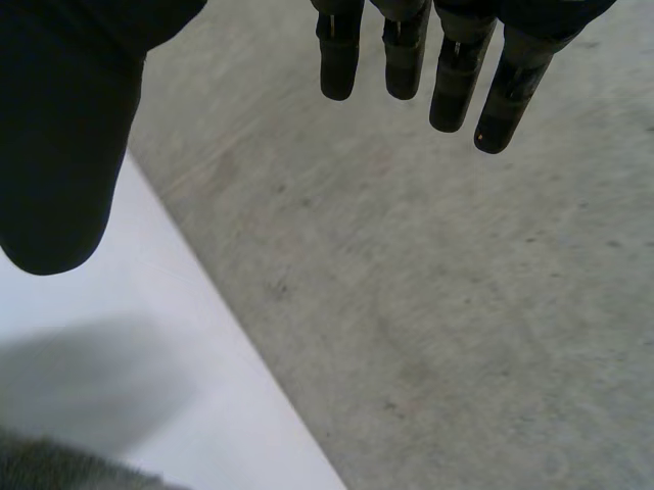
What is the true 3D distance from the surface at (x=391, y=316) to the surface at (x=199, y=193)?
31.0 centimetres
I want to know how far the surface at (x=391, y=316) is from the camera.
51.6 centimetres
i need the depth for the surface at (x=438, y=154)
51.8 centimetres
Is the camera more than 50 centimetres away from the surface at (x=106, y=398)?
No
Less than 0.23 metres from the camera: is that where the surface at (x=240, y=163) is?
No
